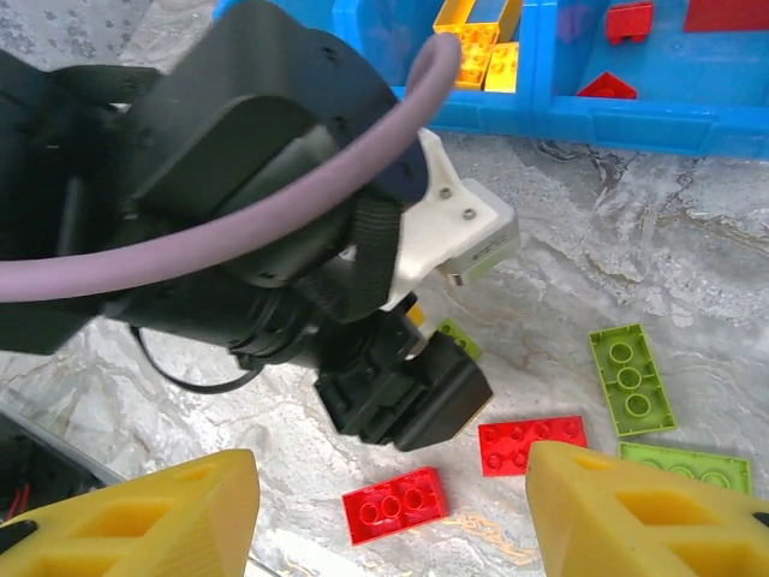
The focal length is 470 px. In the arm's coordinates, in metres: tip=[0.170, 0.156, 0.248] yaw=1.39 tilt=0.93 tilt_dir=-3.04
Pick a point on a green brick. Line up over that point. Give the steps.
Green brick: pixel (631, 381)
Spot straight below the gripper: (529, 492)
Gap right in the image ≈ 0.070 m
Gap up in the image ≈ 0.058 m
Image right, in the arm's axes = (cos(yaw), sin(yaw)) = (cos(1.39), sin(1.39)) = (0.180, 0.984)
Image up, in the arm's axes = (-sin(yaw), cos(yaw)) = (-0.984, 0.180)
Move = gap right × image right + gap up × image up = 0.070 × (0.180, 0.984) + 0.058 × (-0.984, 0.180) = (-0.044, 0.079) m
New position = tip + move = (0.170, 0.156) + (-0.044, 0.079) = (0.126, 0.235) m
Length of the move = √((-0.044)² + 0.079²) = 0.090 m
Lined up already (within 0.02 m)? 0.090 ≥ 0.02, so no
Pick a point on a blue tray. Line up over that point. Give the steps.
Blue tray: pixel (701, 84)
Spot straight below the gripper: (529, 492)
Gap right in the image ≈ 0.166 m
Gap up in the image ≈ 0.275 m
Image right, in the arm's axes = (cos(yaw), sin(yaw)) = (cos(1.39), sin(1.39)) = (0.180, 0.984)
Image up, in the arm's axes = (-sin(yaw), cos(yaw)) = (-0.984, 0.180)
Move = gap right × image right + gap up × image up = 0.166 × (0.180, 0.984) + 0.275 × (-0.984, 0.180) = (-0.241, 0.213) m
New position = tip + move = (0.170, 0.156) + (-0.241, 0.213) = (-0.071, 0.369) m
Length of the move = √((-0.241)² + 0.213²) = 0.322 m
Lined up already (within 0.02 m)? 0.322 ≥ 0.02, so no
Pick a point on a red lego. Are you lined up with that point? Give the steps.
Red lego: pixel (406, 501)
Spot straight below the gripper: (529, 492)
Gap right in the image ≈ -0.074 m
Gap up in the image ≈ -0.003 m
Image right, in the arm's axes = (cos(yaw), sin(yaw)) = (cos(1.39), sin(1.39)) = (0.180, 0.984)
Image up, in the arm's axes = (-sin(yaw), cos(yaw)) = (-0.984, 0.180)
Move = gap right × image right + gap up × image up = -0.074 × (0.180, 0.984) + (-0.003) × (-0.984, 0.180) = (-0.010, -0.073) m
New position = tip + move = (0.170, 0.156) + (-0.010, -0.073) = (0.160, 0.083) m
Length of the move = √((-0.010)² + (-0.073)²) = 0.074 m
Lined up (within 0.02 m)? 0.074 ≥ 0.02, so no
